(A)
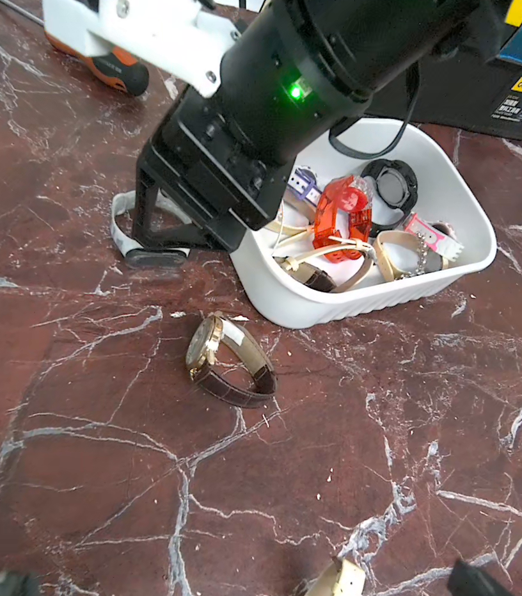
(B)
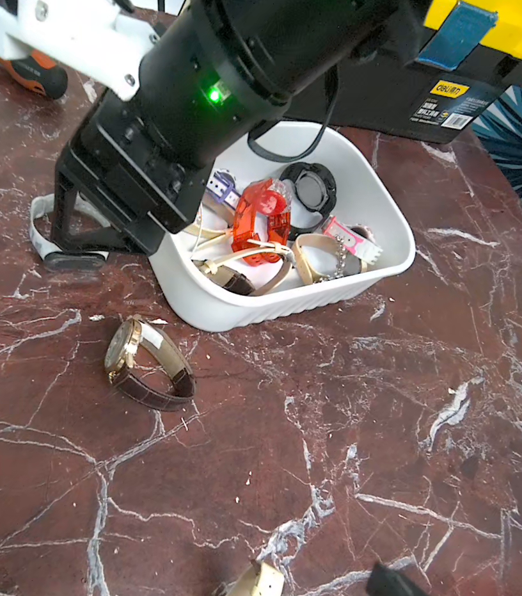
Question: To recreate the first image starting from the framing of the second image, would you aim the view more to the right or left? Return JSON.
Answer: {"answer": "left"}

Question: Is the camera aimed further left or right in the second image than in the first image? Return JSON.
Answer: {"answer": "right"}

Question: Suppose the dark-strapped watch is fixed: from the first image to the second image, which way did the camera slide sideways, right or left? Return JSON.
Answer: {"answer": "right"}

